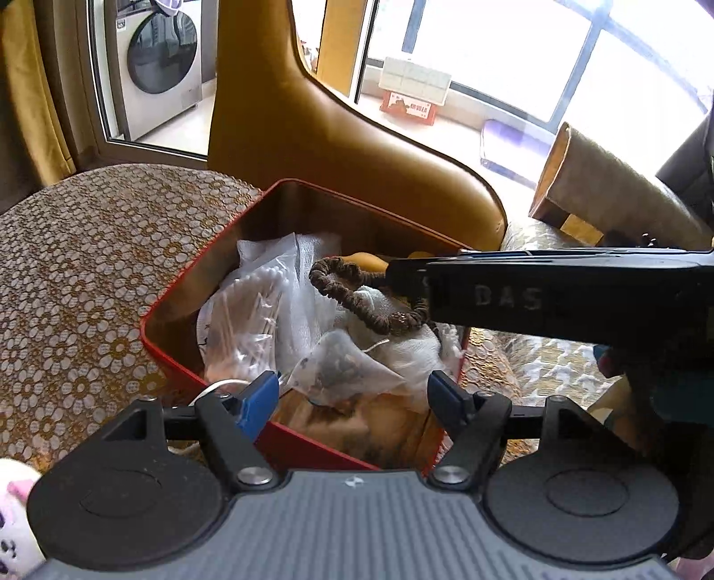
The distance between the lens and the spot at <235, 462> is 6.1 cm.
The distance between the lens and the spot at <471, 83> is 170.7 cm.
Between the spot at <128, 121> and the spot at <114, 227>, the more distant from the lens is the spot at <128, 121>.
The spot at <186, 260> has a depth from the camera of 26.6 cm.
